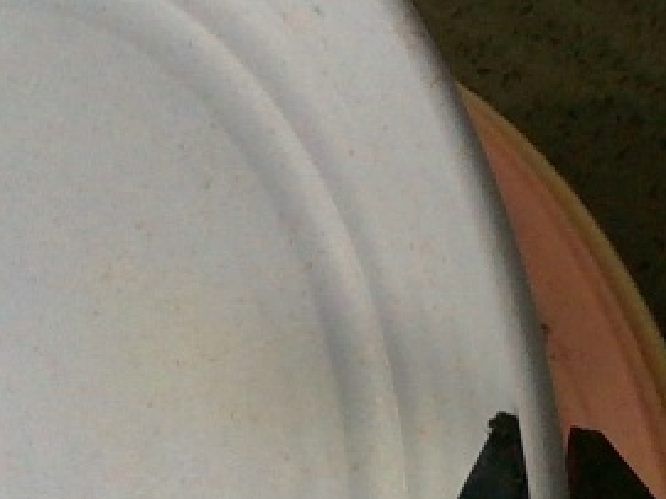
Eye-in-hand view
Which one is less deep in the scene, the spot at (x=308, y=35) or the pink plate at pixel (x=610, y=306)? The spot at (x=308, y=35)
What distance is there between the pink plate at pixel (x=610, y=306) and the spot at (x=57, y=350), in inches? 3.1 in
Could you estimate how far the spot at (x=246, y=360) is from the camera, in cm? 12.7 cm
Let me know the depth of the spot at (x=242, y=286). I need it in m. 0.128 m
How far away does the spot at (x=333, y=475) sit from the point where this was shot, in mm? 121 mm
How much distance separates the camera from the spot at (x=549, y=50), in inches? 7.4 in
